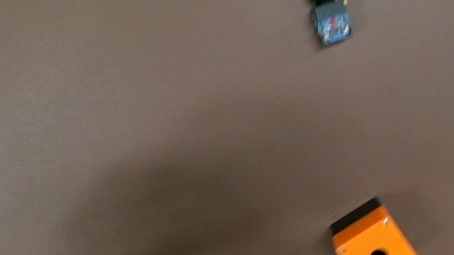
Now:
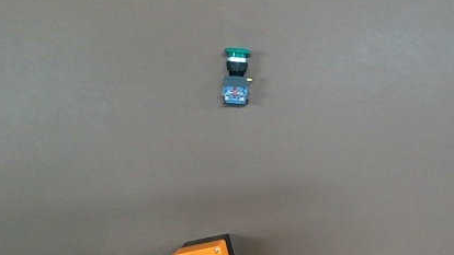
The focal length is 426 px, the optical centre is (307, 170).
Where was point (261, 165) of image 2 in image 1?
[390, 103]
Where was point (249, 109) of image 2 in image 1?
[356, 41]
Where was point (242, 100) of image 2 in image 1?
[347, 31]
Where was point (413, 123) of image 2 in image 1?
out of view
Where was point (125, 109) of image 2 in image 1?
[202, 102]
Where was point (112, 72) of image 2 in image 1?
[167, 63]
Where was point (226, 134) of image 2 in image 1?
[335, 82]
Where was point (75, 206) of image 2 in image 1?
[190, 236]
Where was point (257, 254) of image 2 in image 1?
[417, 206]
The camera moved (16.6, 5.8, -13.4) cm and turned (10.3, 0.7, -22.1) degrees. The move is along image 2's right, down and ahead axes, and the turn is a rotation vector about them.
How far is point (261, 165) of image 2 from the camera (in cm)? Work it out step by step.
Match in image 1: (390, 103)
Lens distortion: small
With the camera's turn undone = (390, 103) rotated by (-10.3, -0.7, 22.1) degrees = (389, 213)
Shift in x = 389 - 261 = 128 px
Pixels from centre = 389 - 307 = 82 px
Depth = (focal length * move right - pixels from centre * move ahead) / shift = (426 * 16.6 - 82 * (-13.4)) / 128 = (7071.6 - (-1098.8)) / 128 = 8170.4 / 128 = 63.8 cm
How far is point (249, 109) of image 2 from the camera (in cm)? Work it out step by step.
Match in image 1: (356, 41)
Lens distortion: small
With the camera's turn undone = (356, 41) rotated by (-10.3, -0.7, 22.1) degrees = (378, 145)
Shift in x = 378 - 249 = 129 px
Pixels from centre = 378 - 307 = 71 px
Depth = (focal length * move right - pixels from centre * move ahead) / shift = (426 * 16.6 - 71 * (-13.4)) / 129 = (7071.6 - (-951.4)) / 129 = 8023 / 129 = 62.2 cm
